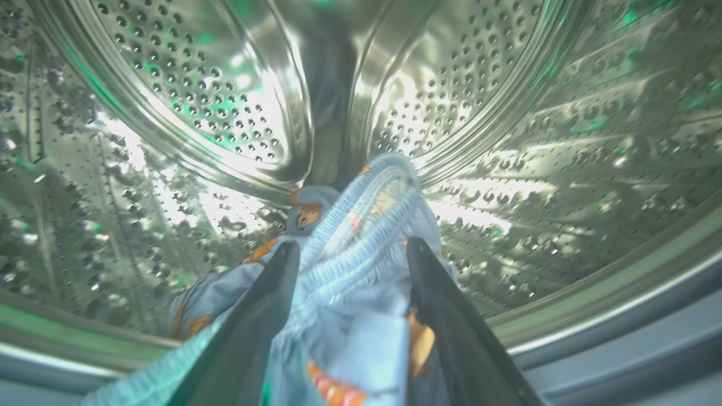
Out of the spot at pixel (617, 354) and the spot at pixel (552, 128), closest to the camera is the spot at pixel (617, 354).
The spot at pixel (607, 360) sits 0.105 m from the camera.
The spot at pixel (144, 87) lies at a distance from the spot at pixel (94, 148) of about 0.091 m.
